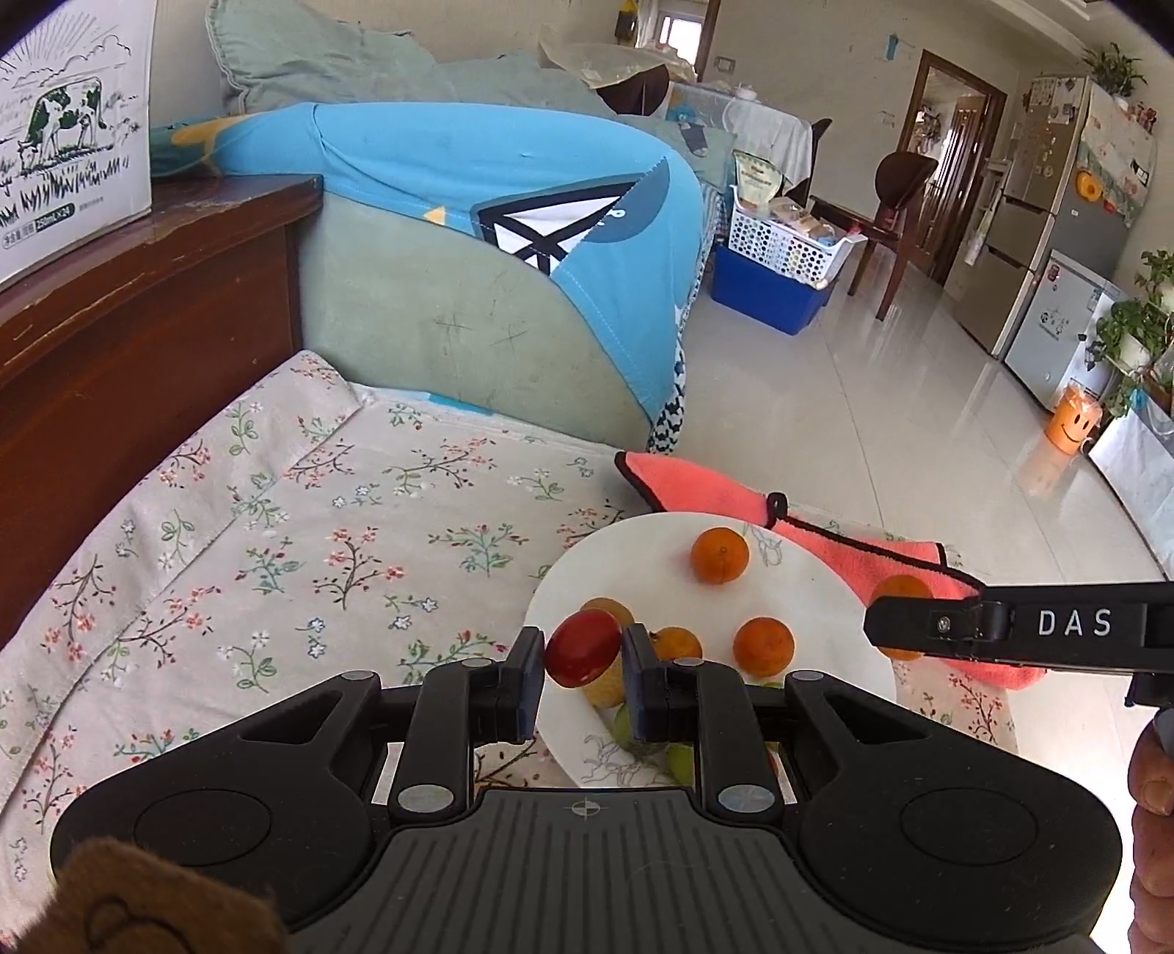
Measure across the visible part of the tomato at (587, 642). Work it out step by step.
Physical size ≈ 2.4 cm
Endpoints: (552, 678), (613, 617)
Size in the image = √((613 - 552)² + (678 - 617)²) = 86 px
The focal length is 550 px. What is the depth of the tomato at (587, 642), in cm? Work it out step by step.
Depth = focal length × physical size / size in the image = 550 × 2.4 / 86 = 15.3 cm
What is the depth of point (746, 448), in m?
1.068
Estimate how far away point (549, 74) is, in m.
1.194
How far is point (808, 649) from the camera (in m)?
0.287
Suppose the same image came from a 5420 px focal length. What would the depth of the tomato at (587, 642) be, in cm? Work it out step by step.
Depth = focal length × physical size / size in the image = 5420 × 2.4 / 86 = 151.3 cm
